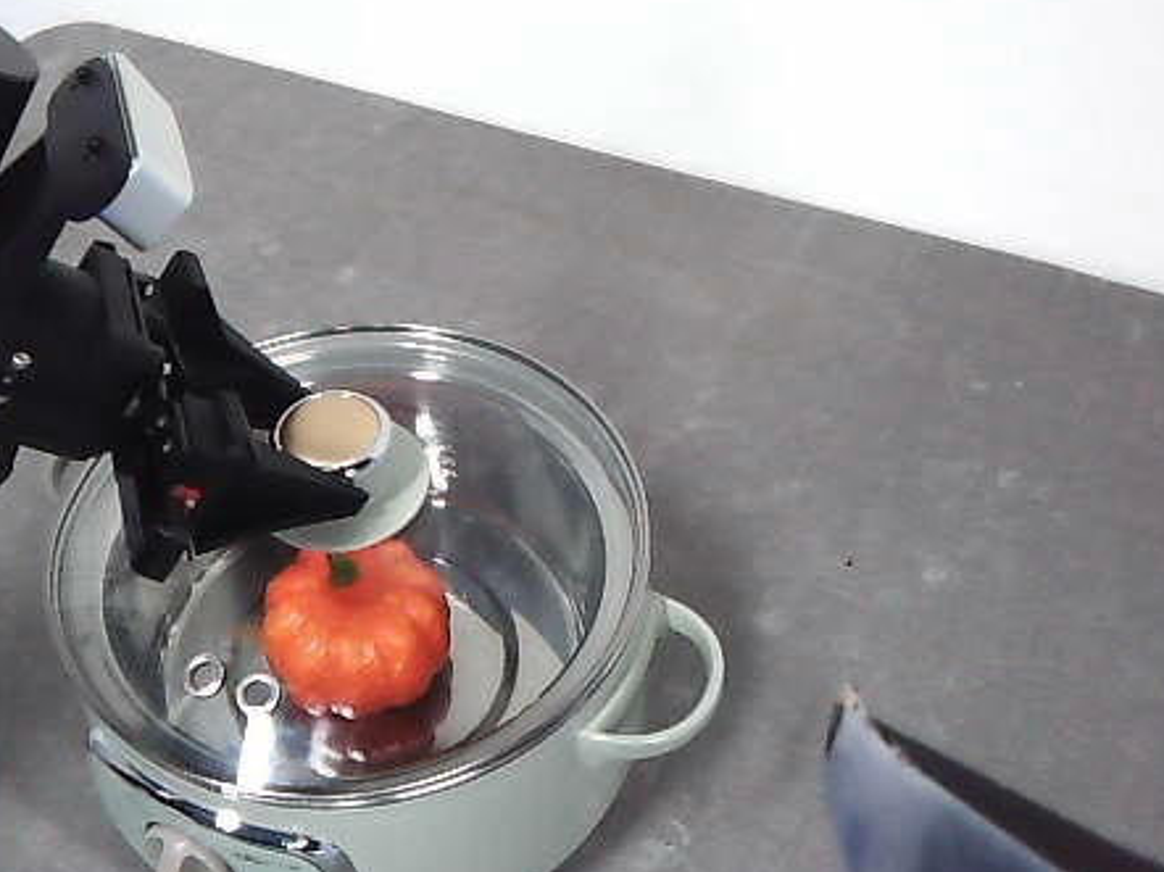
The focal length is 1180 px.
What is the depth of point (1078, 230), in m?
0.748
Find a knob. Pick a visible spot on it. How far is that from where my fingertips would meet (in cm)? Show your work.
Where the fingertips would meet: at (414, 733), depth: about 13.4 cm
Knob: at (333, 425), depth: about 43.9 cm
Forward = object depth - fingertip depth = 43.9 - 13.4 = 30.5 cm
Right of the fingertips: about -3.1 cm
Down from the fingertips: about -5.5 cm
Straight-line distance = sqrt(forward^2 + right^2 + down^2) = sqrt(30.5^2 + (-3.1)^2 + (-5.5)^2) = 31.1 cm
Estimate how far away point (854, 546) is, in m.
0.629
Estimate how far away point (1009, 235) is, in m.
0.773
